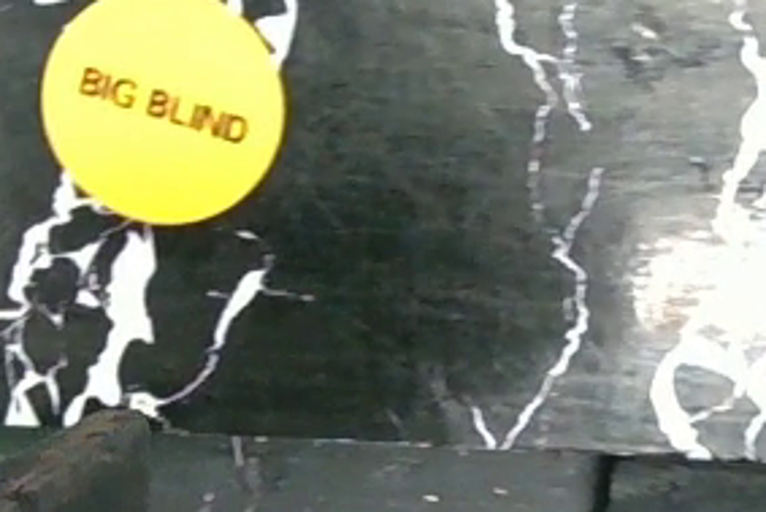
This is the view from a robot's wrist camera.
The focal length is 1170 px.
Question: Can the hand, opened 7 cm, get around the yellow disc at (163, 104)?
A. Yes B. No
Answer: A.

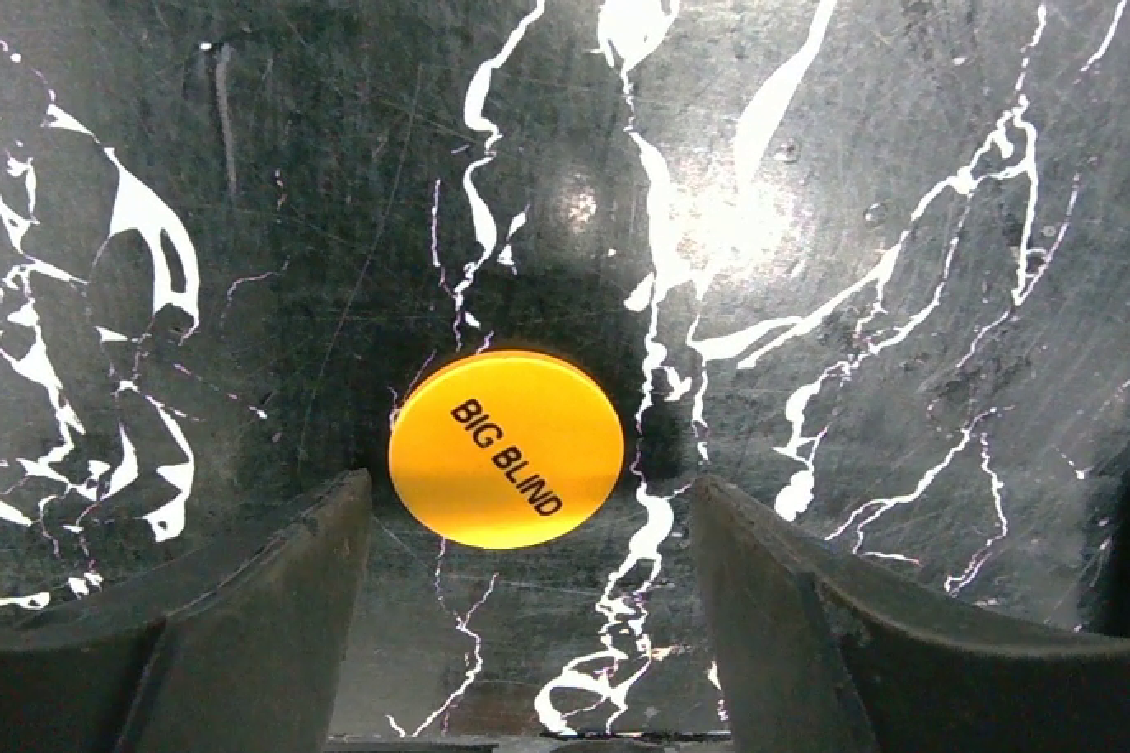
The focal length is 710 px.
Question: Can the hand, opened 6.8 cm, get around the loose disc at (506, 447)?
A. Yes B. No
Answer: A.

